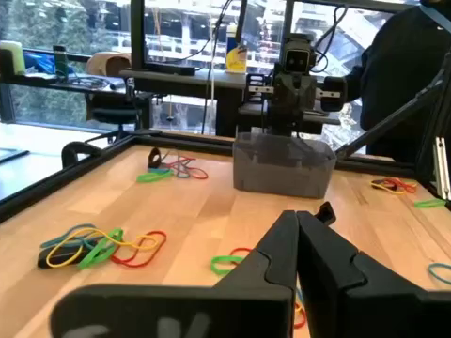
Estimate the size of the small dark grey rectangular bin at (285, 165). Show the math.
True span ≈ 17.9 cm
Edges: (234, 160), (331, 171)
Span in the image = √((331 − 234)² + (171 − 160)²) = 98 px
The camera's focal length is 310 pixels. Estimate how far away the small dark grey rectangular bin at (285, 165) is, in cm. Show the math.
Distance = focal length × true span ÷ span in the image = 310 × 17.9 ÷ 98 = 56.6 cm
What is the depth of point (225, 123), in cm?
106.7
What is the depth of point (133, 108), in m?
2.562
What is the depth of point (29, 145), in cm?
307.9
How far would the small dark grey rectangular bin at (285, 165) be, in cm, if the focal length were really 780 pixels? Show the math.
Distance = focal length × true span ÷ span in the image = 780 × 17.9 ÷ 98 = 142.5 cm
